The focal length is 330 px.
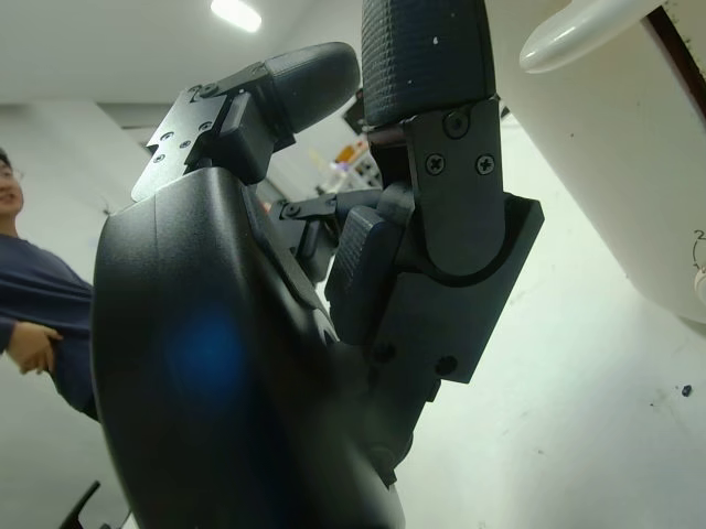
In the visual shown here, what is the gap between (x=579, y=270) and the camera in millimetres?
197

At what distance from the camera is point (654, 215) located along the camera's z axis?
0.329ft

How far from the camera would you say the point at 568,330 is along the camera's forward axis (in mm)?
173

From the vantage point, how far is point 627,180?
0.327 feet

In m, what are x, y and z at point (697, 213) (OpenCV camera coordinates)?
(0.098, -0.012, 0.088)

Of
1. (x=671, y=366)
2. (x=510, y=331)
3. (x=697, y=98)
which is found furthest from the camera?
(x=510, y=331)

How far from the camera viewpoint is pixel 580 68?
87 millimetres

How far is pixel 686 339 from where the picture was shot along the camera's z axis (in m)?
0.128

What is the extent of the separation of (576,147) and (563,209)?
176 mm

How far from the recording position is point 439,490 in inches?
6.27

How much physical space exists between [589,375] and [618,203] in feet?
0.275

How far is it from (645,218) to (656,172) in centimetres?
2.0

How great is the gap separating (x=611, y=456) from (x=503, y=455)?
0.144 feet

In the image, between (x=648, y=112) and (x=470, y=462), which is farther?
(x=470, y=462)

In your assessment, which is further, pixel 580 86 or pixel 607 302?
pixel 607 302

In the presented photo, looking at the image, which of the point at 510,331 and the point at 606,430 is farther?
the point at 510,331

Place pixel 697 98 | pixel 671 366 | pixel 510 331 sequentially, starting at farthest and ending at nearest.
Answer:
pixel 510 331 → pixel 671 366 → pixel 697 98

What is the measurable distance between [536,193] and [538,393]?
0.209 m

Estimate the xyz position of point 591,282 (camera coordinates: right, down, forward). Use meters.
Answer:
(0.139, 0.015, 0.184)

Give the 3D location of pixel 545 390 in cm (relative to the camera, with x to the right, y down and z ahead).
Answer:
(9.7, 6.5, 15.8)

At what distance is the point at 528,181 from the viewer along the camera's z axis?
1.094 feet

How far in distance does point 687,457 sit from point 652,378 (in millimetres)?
33

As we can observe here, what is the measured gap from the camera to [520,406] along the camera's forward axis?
0.530 ft
